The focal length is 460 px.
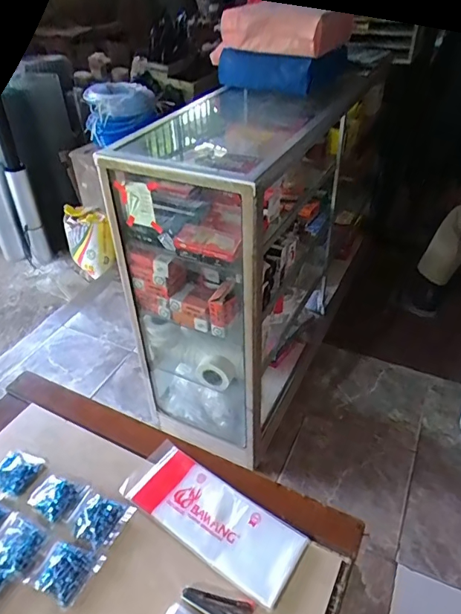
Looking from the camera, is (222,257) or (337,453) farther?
(337,453)

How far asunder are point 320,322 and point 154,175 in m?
1.122

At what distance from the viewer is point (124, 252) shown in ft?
3.845

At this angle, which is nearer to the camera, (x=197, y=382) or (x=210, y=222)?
(x=210, y=222)

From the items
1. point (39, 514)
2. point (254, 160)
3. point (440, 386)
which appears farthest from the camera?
point (440, 386)

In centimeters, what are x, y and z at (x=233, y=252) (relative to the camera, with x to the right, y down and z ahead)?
(0.6, -12.2, 102.2)

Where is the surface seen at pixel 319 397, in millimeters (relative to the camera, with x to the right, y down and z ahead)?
(348, 354, 1793)

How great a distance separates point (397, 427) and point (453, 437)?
219 mm

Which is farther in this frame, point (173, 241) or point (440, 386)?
point (440, 386)

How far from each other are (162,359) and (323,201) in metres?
0.811

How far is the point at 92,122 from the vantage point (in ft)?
8.523

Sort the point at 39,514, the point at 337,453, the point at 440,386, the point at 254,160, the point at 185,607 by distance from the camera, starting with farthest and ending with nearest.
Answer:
the point at 440,386
the point at 337,453
the point at 254,160
the point at 39,514
the point at 185,607

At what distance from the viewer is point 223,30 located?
134.4 centimetres

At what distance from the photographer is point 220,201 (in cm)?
117.2

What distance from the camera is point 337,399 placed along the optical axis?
5.900 ft

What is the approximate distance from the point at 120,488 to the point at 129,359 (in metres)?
1.341

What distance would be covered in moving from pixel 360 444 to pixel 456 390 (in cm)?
53.1

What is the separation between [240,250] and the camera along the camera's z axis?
0.998m

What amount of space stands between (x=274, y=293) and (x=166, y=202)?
478 mm

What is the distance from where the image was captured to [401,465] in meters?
1.618

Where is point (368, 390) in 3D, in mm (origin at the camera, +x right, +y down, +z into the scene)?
(553, 335, 1835)

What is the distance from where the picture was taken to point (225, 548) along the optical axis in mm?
644

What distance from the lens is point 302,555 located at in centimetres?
63.3
